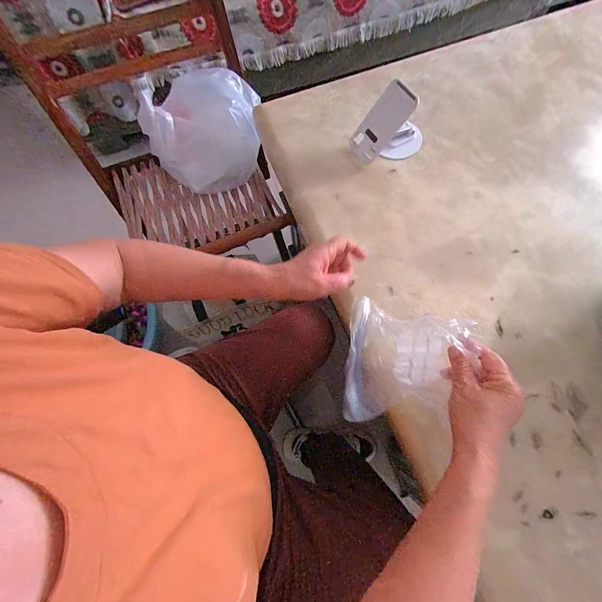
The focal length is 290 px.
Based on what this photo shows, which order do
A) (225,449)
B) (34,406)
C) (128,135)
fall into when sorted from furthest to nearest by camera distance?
(128,135), (225,449), (34,406)

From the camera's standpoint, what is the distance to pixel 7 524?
155mm

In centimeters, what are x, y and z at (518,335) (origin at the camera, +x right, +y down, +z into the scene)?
(31.3, 4.9, 41.9)

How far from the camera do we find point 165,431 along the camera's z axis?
268mm

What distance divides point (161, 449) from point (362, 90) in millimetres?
652

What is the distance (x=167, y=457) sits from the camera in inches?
10.05

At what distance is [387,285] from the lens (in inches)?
17.61

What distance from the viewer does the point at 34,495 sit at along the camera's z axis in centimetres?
16.9

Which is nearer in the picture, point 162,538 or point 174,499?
point 162,538

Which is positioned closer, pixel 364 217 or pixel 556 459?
pixel 556 459

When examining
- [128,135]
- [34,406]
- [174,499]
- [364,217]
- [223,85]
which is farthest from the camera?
[128,135]

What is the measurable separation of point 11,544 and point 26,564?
0.013m

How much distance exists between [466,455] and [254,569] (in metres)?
0.222

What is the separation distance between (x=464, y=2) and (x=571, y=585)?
1.581 metres

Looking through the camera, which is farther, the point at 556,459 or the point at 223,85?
the point at 223,85

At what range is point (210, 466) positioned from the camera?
288mm

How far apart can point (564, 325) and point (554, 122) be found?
420 mm

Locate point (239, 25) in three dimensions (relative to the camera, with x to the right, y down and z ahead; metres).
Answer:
(-0.192, -0.853, 0.905)

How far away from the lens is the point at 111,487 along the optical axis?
8.10 inches

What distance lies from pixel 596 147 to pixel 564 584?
673 millimetres

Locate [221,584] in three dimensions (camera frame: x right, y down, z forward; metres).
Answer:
(-0.064, 0.225, 0.232)

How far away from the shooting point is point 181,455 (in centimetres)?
26.8

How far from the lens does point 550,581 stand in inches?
12.60
